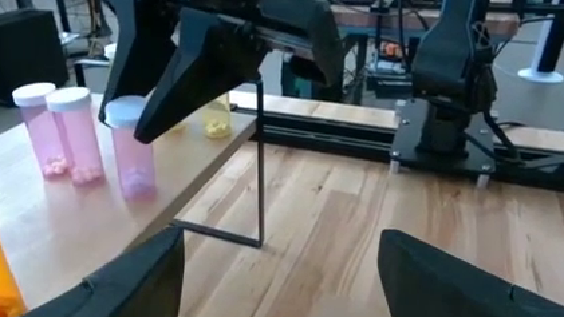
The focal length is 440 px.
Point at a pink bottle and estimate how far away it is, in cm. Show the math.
Position in the image: (67, 102)
Edges: (66, 89), (89, 184)
Apparent size = √((89 - 66)² + (184 - 89)²) = 98 px
Real size ≈ 6.5 cm
Distance = focal length × real size / apparent size = 440 × 6.5 / 98 = 29.2 cm
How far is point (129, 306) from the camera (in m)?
0.067
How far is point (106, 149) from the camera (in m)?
0.332
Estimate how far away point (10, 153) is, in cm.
34.0
